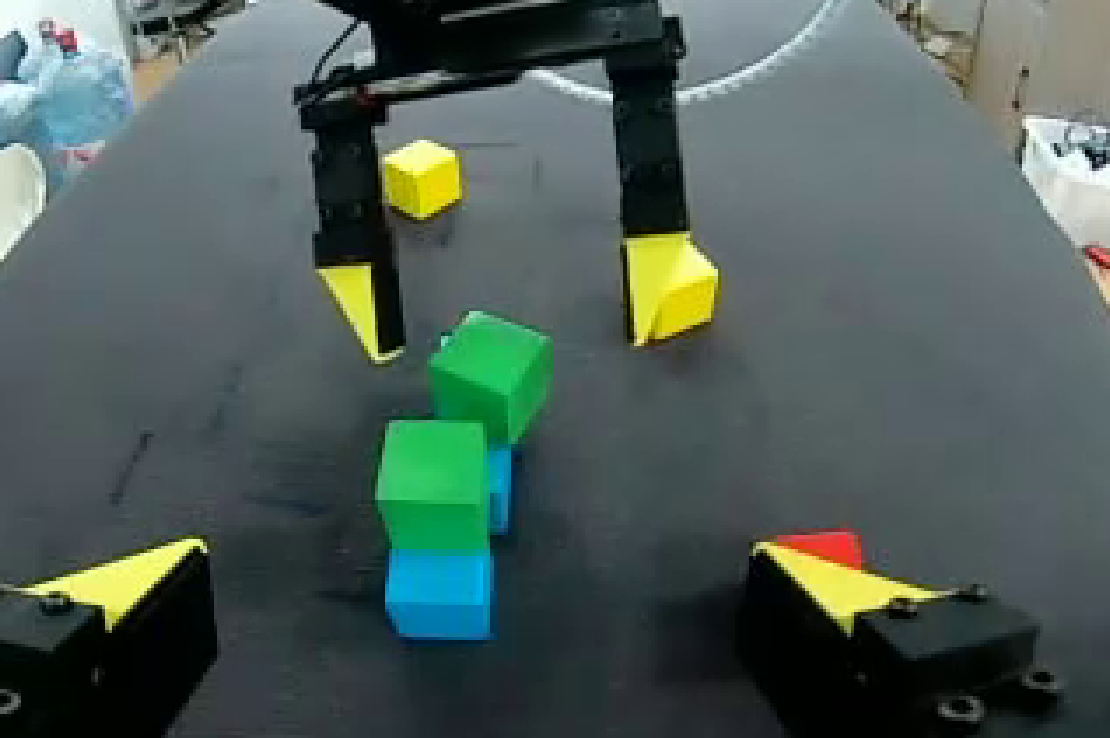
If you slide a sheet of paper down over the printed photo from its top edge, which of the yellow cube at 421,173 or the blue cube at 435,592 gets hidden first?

The yellow cube

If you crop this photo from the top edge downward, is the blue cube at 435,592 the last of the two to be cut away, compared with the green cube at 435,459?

Yes

